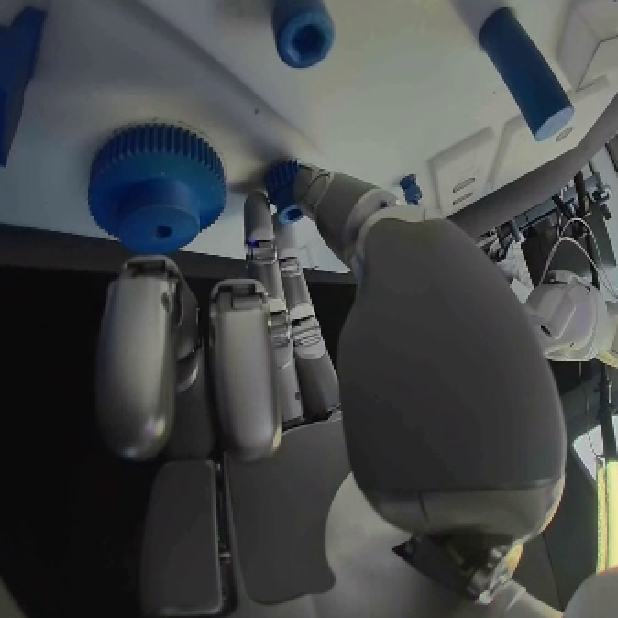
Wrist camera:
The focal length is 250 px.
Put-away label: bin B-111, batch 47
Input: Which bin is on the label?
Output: Bin B-111
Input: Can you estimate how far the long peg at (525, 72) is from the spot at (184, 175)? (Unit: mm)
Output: Approx. 126 mm.
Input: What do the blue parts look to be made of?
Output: Plastic, by the look of it
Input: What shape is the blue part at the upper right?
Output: It is a long cylinder with a flat end.
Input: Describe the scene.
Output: A grey robotic hand reaches toward a white surface, with its fingertips around a little blue toothed part. Other blue parts, including a big gear and some cylinders, are on the surface. Some machinery and cables are visible in the background on the right.
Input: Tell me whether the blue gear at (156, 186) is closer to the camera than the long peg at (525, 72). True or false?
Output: False.
